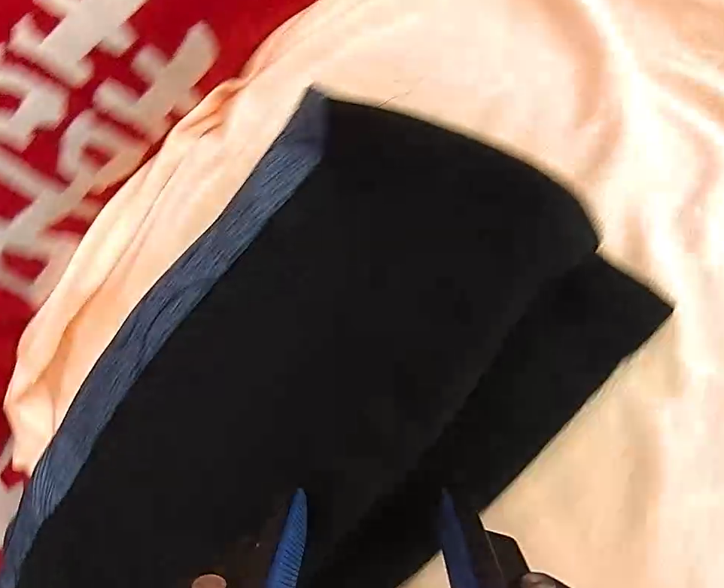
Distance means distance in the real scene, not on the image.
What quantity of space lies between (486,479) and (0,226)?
0.286 meters

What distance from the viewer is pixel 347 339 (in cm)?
16.8

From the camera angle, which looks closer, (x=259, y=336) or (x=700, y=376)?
(x=700, y=376)

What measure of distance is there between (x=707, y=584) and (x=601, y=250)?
0.126 meters

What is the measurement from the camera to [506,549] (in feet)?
0.272

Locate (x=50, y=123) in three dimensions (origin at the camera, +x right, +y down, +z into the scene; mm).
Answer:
(-170, -104, 204)

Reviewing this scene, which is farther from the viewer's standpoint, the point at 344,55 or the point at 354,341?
the point at 344,55

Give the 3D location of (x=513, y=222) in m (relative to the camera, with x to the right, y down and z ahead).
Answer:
(0.053, -0.027, 0.158)

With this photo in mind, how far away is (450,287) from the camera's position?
0.158m

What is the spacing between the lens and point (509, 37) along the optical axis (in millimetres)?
215

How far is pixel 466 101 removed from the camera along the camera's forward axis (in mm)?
206

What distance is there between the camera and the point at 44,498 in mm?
214

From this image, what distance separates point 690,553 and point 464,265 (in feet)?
0.416

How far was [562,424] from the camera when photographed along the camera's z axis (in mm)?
137

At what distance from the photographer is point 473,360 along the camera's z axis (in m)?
0.148

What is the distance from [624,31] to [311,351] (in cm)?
23.3

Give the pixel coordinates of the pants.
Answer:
(352, 290)

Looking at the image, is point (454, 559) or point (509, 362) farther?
point (509, 362)
